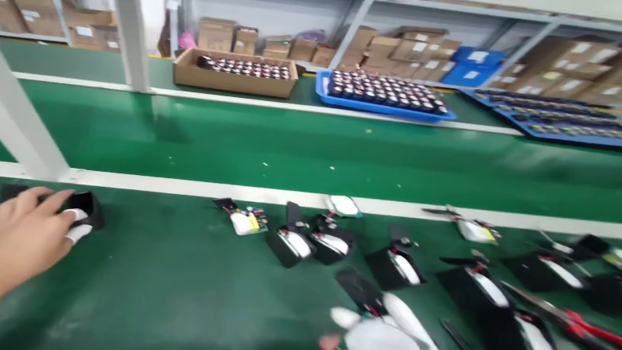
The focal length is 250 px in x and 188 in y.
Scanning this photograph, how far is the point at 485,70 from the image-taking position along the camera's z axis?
11.966 ft

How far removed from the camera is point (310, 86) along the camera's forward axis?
90.4 cm

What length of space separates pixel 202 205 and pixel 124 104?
463 millimetres

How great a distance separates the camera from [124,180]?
0.372 m

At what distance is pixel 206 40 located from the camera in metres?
2.472

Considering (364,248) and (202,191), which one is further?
(364,248)

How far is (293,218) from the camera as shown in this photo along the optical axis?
369 mm

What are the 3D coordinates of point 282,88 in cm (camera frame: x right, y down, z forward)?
(-8.2, -36.6, 77.2)

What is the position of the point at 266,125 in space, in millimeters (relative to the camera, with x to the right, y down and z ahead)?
(-111, -171, 646)

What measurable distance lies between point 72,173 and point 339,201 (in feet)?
1.569

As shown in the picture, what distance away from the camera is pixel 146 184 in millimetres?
381

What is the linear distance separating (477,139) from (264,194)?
29.00 inches

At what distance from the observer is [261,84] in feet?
2.451

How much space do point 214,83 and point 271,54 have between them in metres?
2.521

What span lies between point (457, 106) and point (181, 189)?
108.0cm

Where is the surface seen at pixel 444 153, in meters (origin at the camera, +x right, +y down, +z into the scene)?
(0.329, -0.082, 0.781)

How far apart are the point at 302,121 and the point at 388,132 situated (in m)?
0.246

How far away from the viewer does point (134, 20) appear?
1.397ft

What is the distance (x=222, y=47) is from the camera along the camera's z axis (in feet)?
8.564
